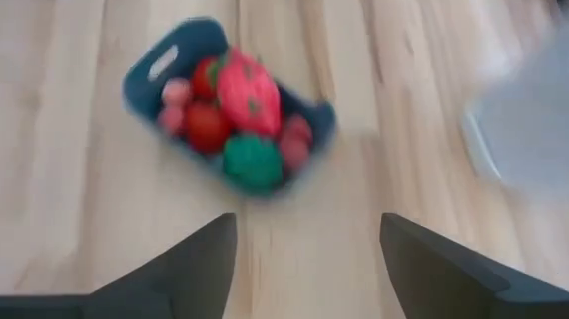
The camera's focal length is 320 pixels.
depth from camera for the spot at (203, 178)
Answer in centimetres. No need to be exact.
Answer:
28
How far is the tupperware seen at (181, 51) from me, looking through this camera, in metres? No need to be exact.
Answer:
0.27
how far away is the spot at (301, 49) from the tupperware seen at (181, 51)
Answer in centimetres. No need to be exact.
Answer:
13
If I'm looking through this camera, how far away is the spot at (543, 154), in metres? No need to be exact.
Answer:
0.24
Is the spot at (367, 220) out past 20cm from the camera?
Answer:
Yes
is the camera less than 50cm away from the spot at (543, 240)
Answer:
Yes
